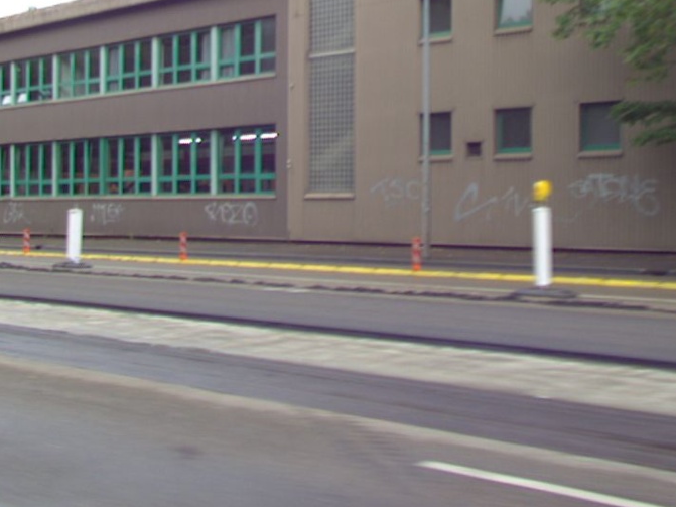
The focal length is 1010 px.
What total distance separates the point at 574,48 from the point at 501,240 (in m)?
5.85

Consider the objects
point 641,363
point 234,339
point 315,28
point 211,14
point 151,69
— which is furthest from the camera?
point 151,69

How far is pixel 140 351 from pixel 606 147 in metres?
20.3

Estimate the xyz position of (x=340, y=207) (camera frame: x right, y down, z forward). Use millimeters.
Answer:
(91, -1545, 34188)

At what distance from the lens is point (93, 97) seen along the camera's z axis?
46.7 metres

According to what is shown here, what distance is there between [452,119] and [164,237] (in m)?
14.3

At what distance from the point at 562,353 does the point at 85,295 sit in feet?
29.7

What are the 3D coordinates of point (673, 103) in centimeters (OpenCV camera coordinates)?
(887, -387, 2650)

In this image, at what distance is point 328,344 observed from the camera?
1095cm

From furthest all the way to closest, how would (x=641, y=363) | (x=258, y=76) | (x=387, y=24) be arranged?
(x=258, y=76) > (x=387, y=24) > (x=641, y=363)

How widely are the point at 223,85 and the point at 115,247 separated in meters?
8.29

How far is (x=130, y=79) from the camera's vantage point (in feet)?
159

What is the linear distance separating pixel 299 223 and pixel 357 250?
2709mm

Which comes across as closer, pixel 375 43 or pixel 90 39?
pixel 375 43

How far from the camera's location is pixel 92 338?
38.5 ft

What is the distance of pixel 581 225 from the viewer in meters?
28.4

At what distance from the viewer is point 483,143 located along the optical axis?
3041cm

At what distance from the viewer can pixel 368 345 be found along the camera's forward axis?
35.4 ft

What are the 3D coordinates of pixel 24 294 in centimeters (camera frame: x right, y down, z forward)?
(-515, 64, 1652)

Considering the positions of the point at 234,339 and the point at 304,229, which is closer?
the point at 234,339

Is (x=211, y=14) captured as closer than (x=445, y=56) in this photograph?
No

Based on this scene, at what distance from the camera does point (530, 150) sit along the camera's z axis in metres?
33.3

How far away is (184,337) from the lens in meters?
11.7
